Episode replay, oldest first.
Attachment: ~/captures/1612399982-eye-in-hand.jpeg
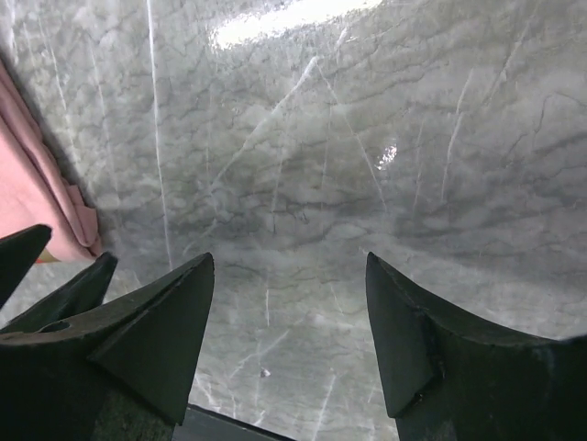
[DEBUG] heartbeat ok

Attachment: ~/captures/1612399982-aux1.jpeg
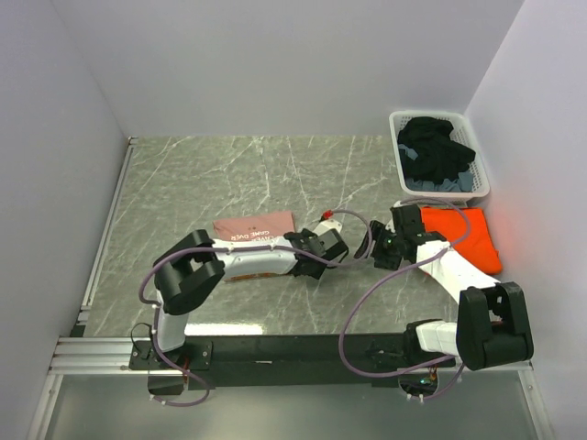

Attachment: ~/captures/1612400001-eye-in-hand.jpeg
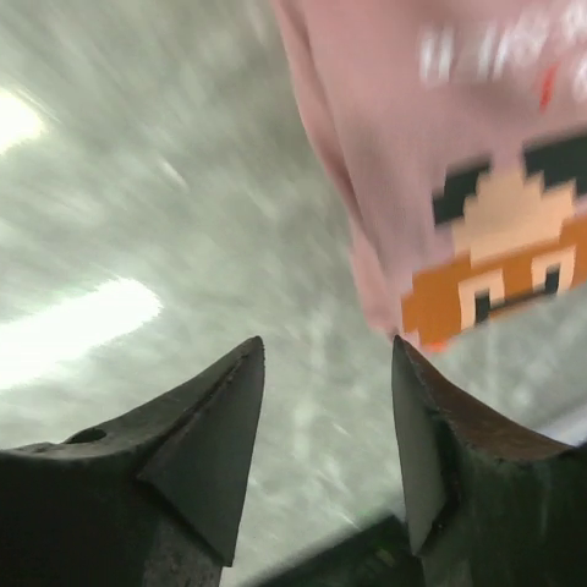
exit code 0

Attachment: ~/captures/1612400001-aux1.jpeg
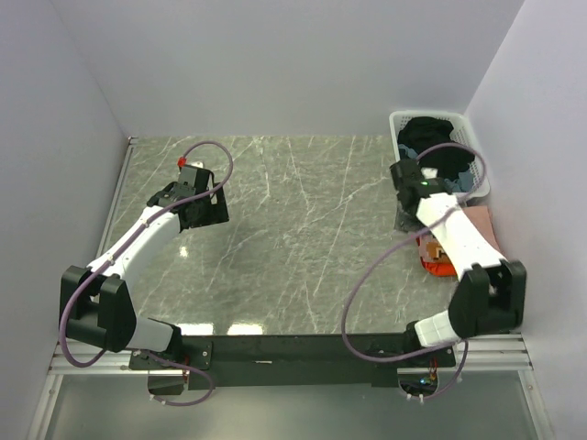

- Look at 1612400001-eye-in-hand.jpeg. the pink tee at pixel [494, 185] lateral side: right
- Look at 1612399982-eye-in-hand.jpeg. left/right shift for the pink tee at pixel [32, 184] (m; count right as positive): -0.171
